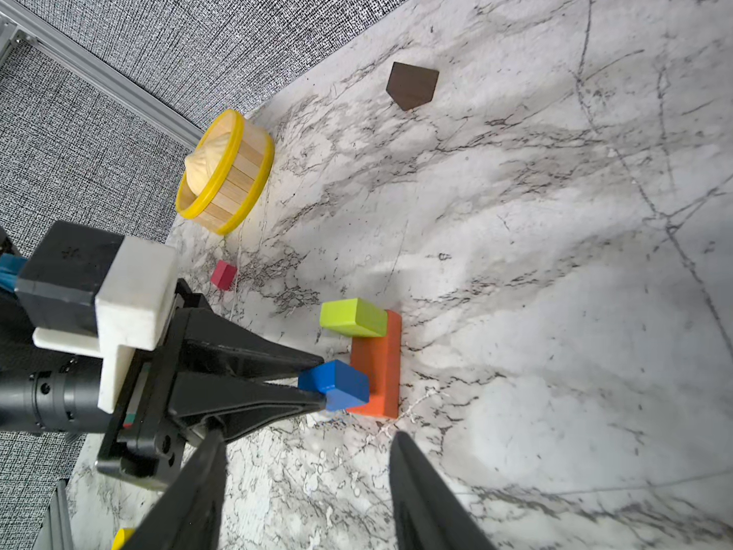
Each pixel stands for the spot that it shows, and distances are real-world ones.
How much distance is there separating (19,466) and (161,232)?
494 mm

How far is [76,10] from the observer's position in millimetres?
497

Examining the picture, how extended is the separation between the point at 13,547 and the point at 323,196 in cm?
84.0

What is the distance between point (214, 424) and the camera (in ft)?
0.622

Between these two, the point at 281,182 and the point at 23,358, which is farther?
the point at 281,182

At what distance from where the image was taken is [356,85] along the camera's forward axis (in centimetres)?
37.4

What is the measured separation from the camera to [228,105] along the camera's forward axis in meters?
0.655

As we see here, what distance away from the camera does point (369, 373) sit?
216mm

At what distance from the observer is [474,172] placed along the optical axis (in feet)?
0.779

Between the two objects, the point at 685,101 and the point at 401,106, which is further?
the point at 401,106

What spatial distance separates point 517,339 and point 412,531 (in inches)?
4.96

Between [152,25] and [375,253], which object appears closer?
[375,253]

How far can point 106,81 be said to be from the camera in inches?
24.09

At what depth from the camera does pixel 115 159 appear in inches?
25.72

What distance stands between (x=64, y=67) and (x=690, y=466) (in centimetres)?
95.6

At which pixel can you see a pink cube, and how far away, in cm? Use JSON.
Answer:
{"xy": [223, 274], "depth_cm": 39.8}

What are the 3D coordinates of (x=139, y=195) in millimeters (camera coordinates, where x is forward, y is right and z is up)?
(690, -517, 168)

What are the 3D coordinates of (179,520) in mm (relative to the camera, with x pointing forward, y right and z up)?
(61, -35, -43)
